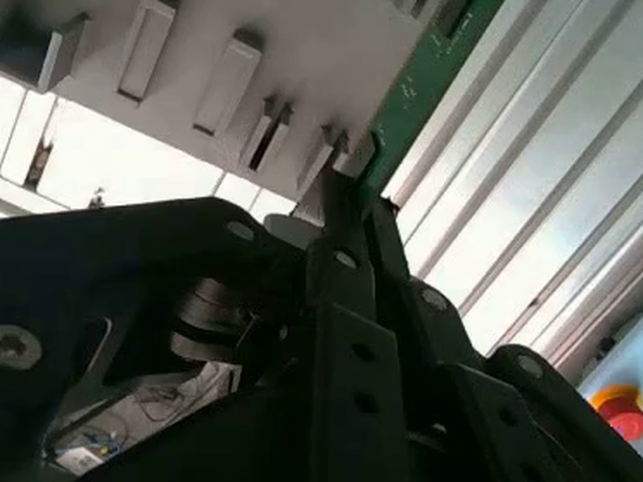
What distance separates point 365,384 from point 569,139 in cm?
34.3

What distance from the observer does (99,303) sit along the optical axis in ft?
0.304

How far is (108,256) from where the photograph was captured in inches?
3.73

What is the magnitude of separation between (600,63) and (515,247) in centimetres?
11.9

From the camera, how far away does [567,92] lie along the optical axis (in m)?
0.381

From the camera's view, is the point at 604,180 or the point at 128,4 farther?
the point at 604,180

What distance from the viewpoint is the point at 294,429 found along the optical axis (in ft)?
0.274

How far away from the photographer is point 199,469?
7.4cm

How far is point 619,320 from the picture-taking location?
45.6 centimetres

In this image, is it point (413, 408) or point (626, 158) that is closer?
point (413, 408)

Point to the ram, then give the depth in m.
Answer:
(436,56), 0.158 m

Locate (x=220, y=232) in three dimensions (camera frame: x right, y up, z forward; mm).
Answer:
(-17, 1, 113)

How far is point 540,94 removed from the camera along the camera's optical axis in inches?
15.00

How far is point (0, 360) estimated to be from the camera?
0.071 m

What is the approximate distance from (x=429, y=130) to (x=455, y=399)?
307 mm

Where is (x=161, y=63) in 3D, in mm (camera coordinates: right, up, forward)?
(-85, 94, 362)

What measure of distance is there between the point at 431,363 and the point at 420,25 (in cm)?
28.0

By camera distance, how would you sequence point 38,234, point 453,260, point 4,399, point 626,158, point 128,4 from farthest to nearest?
point 453,260 > point 626,158 > point 128,4 > point 38,234 > point 4,399
